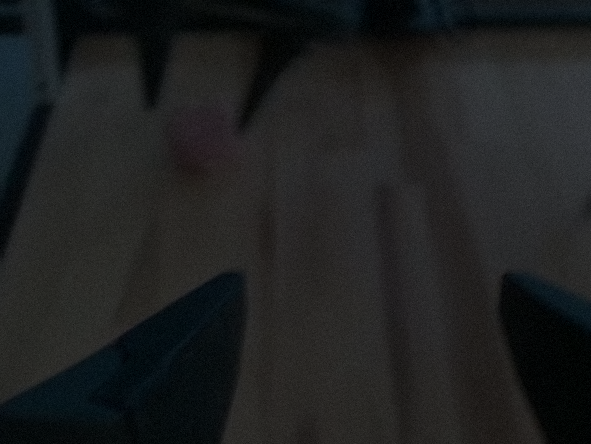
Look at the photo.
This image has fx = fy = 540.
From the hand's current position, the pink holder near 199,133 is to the left.
